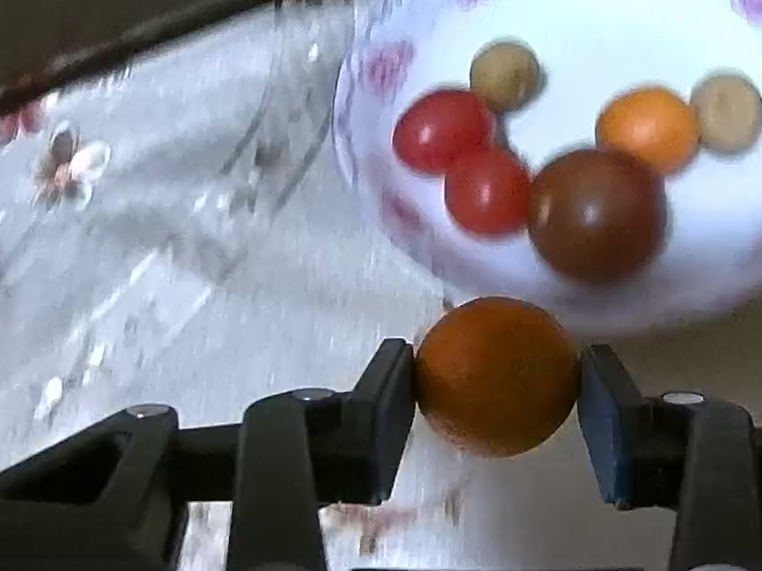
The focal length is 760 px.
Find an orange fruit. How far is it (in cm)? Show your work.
Pixel: (498, 365)
Edge pixels: (426, 334), (566, 416)
Size in the image = sqrt((566 - 426)^2 + (416 - 334)^2) = 162 px
Actual size ≈ 3.3 cm
Depth = focal length * actual size / size in the image = 760 * 3.3 / 162 = 15.5 cm
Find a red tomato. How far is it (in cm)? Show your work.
Pixel: (447, 124)
Edge pixels: (397, 155), (485, 103)
Size in the image = sqrt((485 - 397)^2 + (155 - 103)^2) = 102 px
Actual size ≈ 3.3 cm
Depth = focal length * actual size / size in the image = 760 * 3.3 / 102 = 24.6 cm
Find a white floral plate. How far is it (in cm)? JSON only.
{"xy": [621, 4], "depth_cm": 29.5}
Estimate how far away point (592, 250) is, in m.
0.21
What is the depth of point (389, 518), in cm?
20.1
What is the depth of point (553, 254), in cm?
21.5
